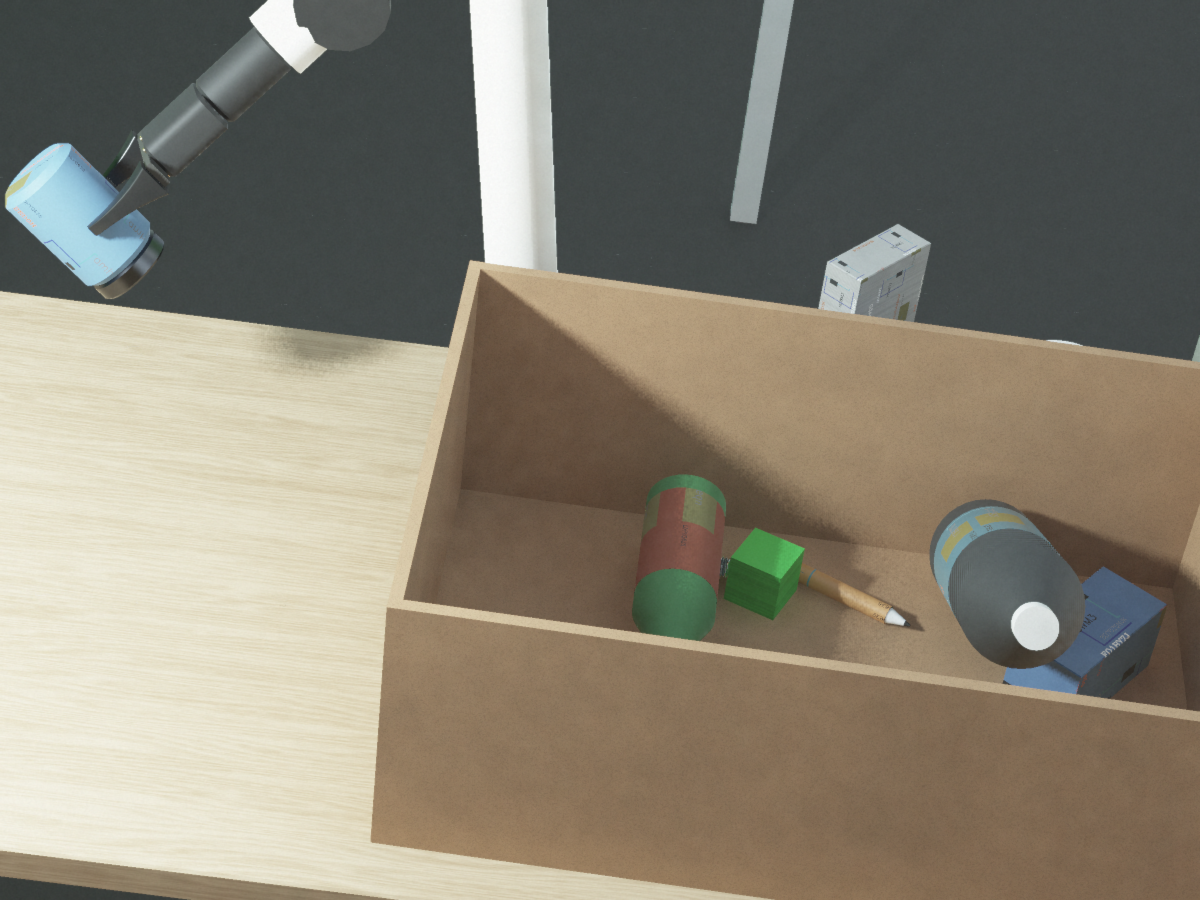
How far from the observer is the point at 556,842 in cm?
176.5

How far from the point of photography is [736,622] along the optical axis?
199.5cm

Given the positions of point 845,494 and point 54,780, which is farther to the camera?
point 845,494

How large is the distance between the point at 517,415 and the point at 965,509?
0.359 meters

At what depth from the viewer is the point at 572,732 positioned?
1.699 metres

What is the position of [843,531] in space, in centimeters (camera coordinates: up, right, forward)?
(-6.6, 19.6, 207.7)

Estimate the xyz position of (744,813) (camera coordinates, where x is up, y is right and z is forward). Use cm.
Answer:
(-24.4, 9.7, 173.0)

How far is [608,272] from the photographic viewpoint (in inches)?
153.99

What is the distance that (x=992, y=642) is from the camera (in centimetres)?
177.8

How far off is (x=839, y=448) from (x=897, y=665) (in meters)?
0.178

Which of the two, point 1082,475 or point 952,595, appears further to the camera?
point 1082,475

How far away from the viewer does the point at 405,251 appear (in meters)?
3.899

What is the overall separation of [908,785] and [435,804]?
0.321 meters

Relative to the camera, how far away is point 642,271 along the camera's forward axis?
12.870 ft

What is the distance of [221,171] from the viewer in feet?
13.185

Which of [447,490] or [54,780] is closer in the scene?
[54,780]

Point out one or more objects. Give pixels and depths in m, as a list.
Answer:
- cube (764, 573): 1.980 m

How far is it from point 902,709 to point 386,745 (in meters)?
0.345
